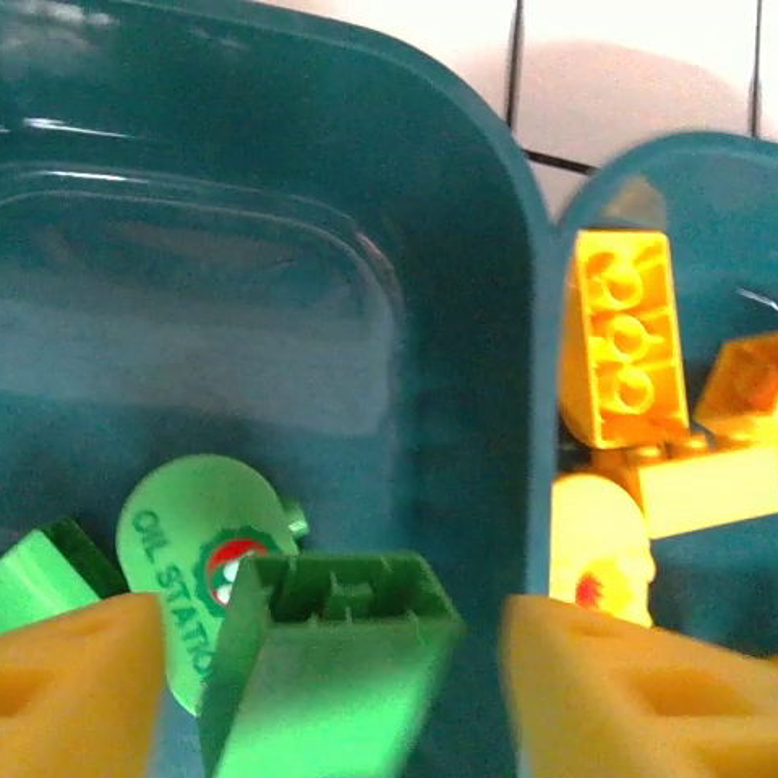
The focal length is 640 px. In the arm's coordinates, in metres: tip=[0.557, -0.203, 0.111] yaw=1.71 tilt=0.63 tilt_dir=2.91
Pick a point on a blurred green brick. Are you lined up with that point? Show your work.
Blurred green brick: at (329, 673)
Going straight down, the gripper lands at: (335, 626)
Offset right in the image ≈ -0.001 m
Offset up in the image ≈ -0.006 m
Image right, in the arm's axes = (cos(yaw), sin(yaw)) = (cos(1.71), sin(1.71)) = (-0.139, 0.990)
Image up, in the arm's axes = (-sin(yaw), cos(yaw)) = (-0.990, -0.139)
Move = offset right × image right + offset up × image up = -0.001 × (-0.139, 0.990) + (-0.006) × (-0.990, -0.139) = (0.006, 0.000) m
New position = tip + move = (0.557, -0.203) + (0.006, 0.000) = (0.563, -0.203) m
Distance to move = √(0.006² + 0.000²) = 0.006 m
Lined up (within 0.02 m)? 0.006 < 0.02, so yes
